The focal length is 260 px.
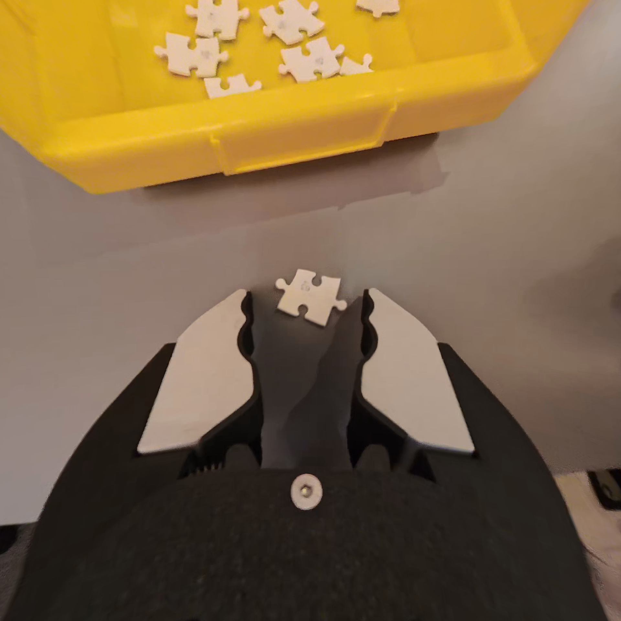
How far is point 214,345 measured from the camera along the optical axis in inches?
3.51

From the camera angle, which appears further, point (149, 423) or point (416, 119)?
point (416, 119)

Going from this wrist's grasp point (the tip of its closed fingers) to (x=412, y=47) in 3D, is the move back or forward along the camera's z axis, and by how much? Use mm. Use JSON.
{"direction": "forward", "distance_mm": 23}

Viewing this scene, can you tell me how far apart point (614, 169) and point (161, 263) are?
0.281 m

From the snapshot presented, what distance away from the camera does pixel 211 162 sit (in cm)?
11.7

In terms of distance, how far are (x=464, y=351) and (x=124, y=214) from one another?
0.207 meters

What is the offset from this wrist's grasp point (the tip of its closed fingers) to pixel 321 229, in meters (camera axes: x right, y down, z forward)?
(0.008, -0.037, 0.009)

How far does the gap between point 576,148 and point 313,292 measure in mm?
190

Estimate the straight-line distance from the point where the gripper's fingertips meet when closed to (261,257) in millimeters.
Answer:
34

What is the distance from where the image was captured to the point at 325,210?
154mm

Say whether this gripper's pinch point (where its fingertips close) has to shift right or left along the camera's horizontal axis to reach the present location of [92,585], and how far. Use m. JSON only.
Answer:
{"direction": "left", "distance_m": 0.031}

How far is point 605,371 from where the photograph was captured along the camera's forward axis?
0.146m

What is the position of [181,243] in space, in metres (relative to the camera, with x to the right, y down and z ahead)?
(-0.073, -0.038, 0.148)

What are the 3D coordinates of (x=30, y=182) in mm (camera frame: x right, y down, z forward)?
(-160, -73, 149)

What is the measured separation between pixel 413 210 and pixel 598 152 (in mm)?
127

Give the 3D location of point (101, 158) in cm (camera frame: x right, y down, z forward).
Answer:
(-8.2, -5.9, 10.2)

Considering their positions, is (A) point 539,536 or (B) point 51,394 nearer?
(A) point 539,536

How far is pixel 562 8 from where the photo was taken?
0.315 feet

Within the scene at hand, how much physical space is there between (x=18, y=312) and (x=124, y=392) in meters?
0.127

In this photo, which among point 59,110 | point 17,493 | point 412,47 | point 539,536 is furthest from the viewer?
point 412,47

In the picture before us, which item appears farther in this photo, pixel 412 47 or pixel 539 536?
pixel 412 47

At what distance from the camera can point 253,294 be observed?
5.74 inches

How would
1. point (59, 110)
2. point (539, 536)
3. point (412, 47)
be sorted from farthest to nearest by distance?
point (412, 47), point (59, 110), point (539, 536)

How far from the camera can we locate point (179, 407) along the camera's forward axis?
69mm

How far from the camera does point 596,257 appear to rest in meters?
0.155

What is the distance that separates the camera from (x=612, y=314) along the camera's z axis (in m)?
0.151
